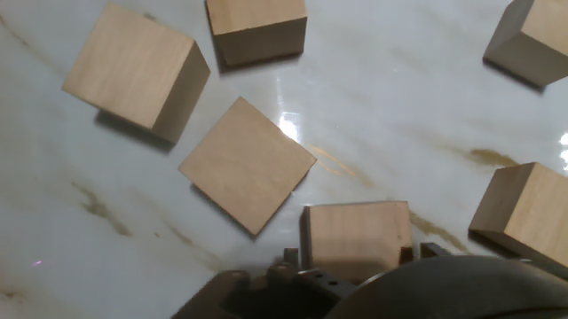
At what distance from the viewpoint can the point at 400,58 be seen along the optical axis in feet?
1.00

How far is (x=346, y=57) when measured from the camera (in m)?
0.30

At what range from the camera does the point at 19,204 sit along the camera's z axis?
284 mm

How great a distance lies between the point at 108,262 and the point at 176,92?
131 millimetres

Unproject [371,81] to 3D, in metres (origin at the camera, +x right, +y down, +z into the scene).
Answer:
(0.062, -0.060, 0.303)

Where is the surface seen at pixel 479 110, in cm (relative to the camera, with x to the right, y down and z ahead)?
(14.3, -3.8, 30.4)

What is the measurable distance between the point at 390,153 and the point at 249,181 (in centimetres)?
11.9

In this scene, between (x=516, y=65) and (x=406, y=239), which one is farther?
(x=516, y=65)

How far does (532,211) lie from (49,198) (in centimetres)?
32.1

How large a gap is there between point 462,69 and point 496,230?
125 millimetres

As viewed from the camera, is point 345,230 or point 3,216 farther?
point 3,216

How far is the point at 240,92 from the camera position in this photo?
299 millimetres

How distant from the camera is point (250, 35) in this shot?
253mm

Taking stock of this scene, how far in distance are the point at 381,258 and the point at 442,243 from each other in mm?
85

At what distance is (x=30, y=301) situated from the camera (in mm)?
277

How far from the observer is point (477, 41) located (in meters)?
0.31

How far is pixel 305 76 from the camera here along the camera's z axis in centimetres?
30.2

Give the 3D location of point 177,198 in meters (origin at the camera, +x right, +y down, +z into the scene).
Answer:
(-0.081, 0.027, 0.288)

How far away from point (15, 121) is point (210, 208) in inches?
6.06

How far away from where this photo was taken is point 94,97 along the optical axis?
23.5 cm

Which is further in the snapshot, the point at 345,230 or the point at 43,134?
the point at 43,134
